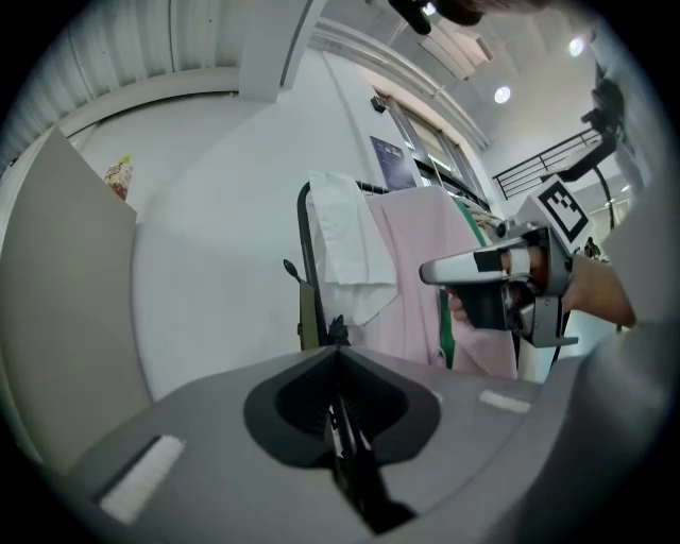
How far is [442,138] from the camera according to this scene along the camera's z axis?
3.10m

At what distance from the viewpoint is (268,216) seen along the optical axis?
1.742ft

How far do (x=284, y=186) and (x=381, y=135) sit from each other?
0.93 meters

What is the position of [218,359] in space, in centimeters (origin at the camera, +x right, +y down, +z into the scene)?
(-35.9, 26.3, 37.1)

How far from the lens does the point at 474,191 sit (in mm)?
2593

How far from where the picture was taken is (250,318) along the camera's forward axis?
444 millimetres

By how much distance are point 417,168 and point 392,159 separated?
27.2 cm

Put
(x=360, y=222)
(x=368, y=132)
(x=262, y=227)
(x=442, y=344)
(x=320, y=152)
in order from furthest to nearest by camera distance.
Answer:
1. (x=368, y=132)
2. (x=320, y=152)
3. (x=262, y=227)
4. (x=360, y=222)
5. (x=442, y=344)

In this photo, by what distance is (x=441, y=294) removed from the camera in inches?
9.58

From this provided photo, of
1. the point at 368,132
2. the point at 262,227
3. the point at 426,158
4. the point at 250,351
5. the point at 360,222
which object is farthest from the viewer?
the point at 426,158

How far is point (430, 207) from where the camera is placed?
25.0 centimetres

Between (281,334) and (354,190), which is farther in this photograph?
(281,334)

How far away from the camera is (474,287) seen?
128 mm

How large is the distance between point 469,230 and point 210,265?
2.083 ft

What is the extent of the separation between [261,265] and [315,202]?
0.938ft

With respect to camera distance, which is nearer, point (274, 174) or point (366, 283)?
point (366, 283)

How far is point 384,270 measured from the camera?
0.31 metres

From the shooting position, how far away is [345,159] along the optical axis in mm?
752

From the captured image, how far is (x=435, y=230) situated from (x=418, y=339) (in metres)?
0.20

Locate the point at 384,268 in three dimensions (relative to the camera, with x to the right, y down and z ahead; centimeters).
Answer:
(8.7, -0.5, 30.9)

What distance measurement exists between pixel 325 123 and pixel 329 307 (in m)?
1.06

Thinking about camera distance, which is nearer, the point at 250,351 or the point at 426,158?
the point at 250,351

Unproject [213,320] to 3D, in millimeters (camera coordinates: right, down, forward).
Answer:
(-374, 147, 391)
